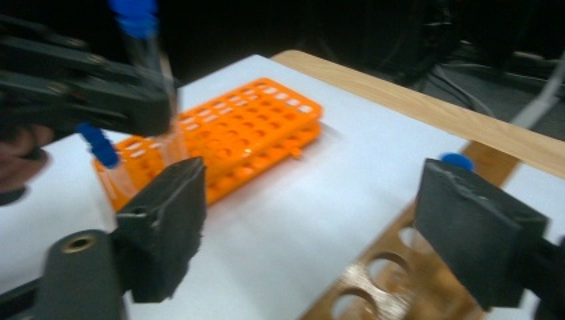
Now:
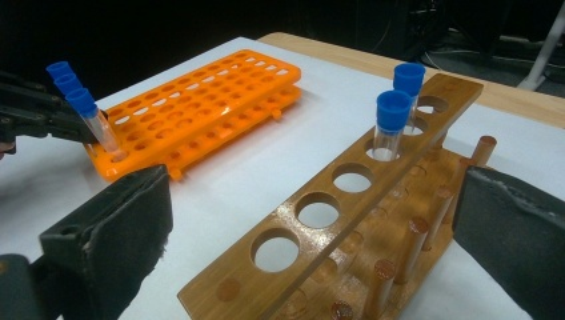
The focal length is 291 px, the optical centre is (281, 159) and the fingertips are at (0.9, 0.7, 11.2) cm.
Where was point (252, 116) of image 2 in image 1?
[271, 154]
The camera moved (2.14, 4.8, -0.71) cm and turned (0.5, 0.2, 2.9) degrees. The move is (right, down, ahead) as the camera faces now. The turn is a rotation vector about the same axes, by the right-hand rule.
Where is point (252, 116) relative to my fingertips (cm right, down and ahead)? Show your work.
Same point in image 1: (271, 154)
Lens distortion: small
Corrected for the turn = (271, 154) rotated by (-0.5, -0.2, -2.9) degrees = (270, 157)
Disparity in y = 157 - 116 = 41 px
Pixels from centre = 157 - 159 = -2 px
Depth = (focal length * move down - pixels from centre * move ahead) / disparity = (291 * 4.8 - (-2) * (-0.71)) / 41 = (1396.8 - 1.42) / 41 = 1395.38 / 41 = 34.0 cm
Right of the camera = (x - centre x) * depth / focal length = (252 - 281) * 34.0 / 291 = -3.4 cm
Down from the camera = (y - centre y) * depth / focal length = (116 - 159) * 34.0 / 291 = -5.0 cm
From the fingertips = (right, down, depth) - fingertips = (-3.4, -5.0, 34.0) - (0.9, 0.7, 11.2) = (-4.3, -5.7, 22.8) cm
Would the fingertips close on that exact spot? no
